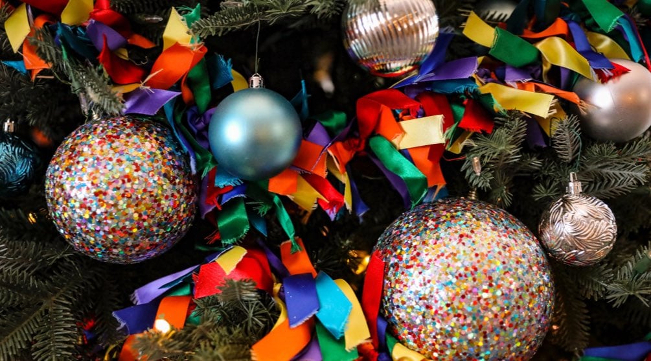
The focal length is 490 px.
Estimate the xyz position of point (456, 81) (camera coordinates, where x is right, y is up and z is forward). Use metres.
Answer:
(0.18, 0.13, 0.66)

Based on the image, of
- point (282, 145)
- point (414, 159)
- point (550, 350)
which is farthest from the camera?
point (550, 350)

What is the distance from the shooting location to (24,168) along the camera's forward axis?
65cm

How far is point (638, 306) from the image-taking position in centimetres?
79

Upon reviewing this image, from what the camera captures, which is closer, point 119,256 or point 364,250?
point 119,256

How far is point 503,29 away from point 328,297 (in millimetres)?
450

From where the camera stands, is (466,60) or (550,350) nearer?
(466,60)

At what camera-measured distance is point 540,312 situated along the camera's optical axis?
59 cm

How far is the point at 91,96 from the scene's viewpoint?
0.52 metres

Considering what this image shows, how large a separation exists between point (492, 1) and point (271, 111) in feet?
1.37

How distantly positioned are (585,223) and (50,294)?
2.23 ft

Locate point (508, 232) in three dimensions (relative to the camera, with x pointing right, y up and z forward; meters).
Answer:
(0.23, -0.06, 0.60)

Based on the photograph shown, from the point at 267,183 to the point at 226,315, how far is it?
0.17 meters

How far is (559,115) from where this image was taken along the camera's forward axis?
0.69 metres

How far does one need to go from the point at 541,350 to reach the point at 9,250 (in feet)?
2.60

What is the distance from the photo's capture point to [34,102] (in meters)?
0.64

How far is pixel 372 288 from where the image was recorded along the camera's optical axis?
62 cm

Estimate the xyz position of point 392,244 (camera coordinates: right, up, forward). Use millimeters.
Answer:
(86, -82, 624)

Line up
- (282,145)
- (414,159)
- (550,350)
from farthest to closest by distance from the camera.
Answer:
(550,350) > (414,159) > (282,145)

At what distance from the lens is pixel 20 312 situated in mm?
584

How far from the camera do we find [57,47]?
574mm

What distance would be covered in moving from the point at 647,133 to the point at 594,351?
0.36 metres
